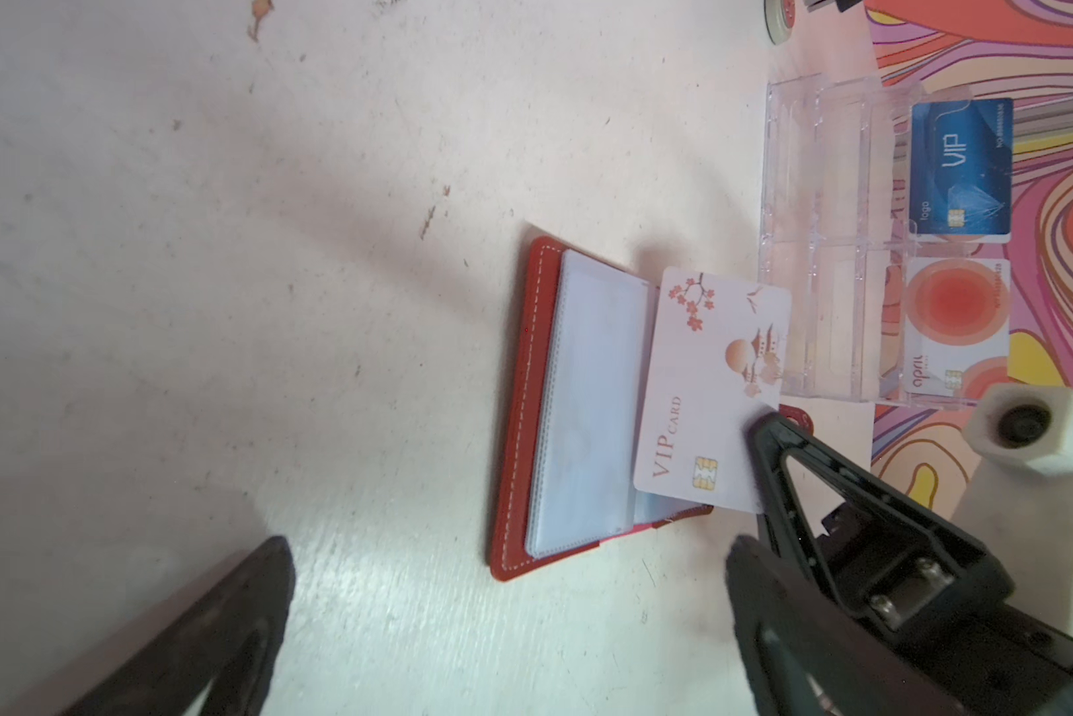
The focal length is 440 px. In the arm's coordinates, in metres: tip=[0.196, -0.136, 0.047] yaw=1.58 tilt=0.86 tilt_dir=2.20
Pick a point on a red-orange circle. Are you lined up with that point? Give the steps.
Red-orange circle: at (956, 324)
Where the gripper would land if lowered vertically: (407, 508)
Offset right in the image ≈ 0.346 m
Offset up in the image ≈ 0.041 m
Image right, in the arm's axes = (cos(yaw), sin(yaw)) = (cos(1.58), sin(1.58)) = (-0.009, 1.000)
Image up, in the arm's axes = (-sin(yaw), cos(yaw)) = (-1.000, -0.009)
Move = offset right × image right + offset up × image up = 0.346 × (-0.009, 1.000) + 0.041 × (-1.000, -0.009) = (-0.044, 0.346) m
Goal = tip + move = (0.196, -0.136) + (-0.044, 0.346) = (0.152, 0.210) m
Distance to move = √((-0.044)² + 0.346²) = 0.349 m
Lined up (within 0.02 m)? 0.349 ≥ 0.02, so no
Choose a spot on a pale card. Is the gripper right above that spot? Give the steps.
Pale card: at (707, 376)
Where the gripper would land if lowered vertically: (407, 508)
Offset right in the image ≈ 0.119 m
Offset up in the image ≈ 0.026 m
Image right, in the arm's axes = (cos(yaw), sin(yaw)) = (cos(1.58), sin(1.58)) = (-0.009, 1.000)
Image up, in the arm's axes = (-sin(yaw), cos(yaw)) = (-1.000, -0.009)
Move = offset right × image right + offset up × image up = 0.119 × (-0.009, 1.000) + 0.026 × (-1.000, -0.009) = (-0.027, 0.119) m
Goal = tip + move = (0.196, -0.136) + (-0.027, 0.119) = (0.169, -0.017) m
Distance to move = √((-0.027)² + 0.119²) = 0.122 m
Lined up (within 0.02 m)? 0.122 ≥ 0.02, so no
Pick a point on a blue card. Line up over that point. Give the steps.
Blue card: at (963, 162)
Where the gripper would land if lowered vertically: (407, 508)
Offset right in the image ≈ 0.351 m
Offset up in the image ≈ 0.141 m
Image right, in the arm's axes = (cos(yaw), sin(yaw)) = (cos(1.58), sin(1.58)) = (-0.009, 1.000)
Image up, in the arm's axes = (-sin(yaw), cos(yaw)) = (-1.000, -0.009)
Move = offset right × image right + offset up × image up = 0.351 × (-0.009, 1.000) + 0.141 × (-1.000, -0.009) = (-0.144, 0.350) m
Goal = tip + move = (0.196, -0.136) + (-0.144, 0.350) = (0.052, 0.214) m
Distance to move = √((-0.144)² + 0.350²) = 0.378 m
Lined up already (within 0.02 m)? 0.378 ≥ 0.02, so no
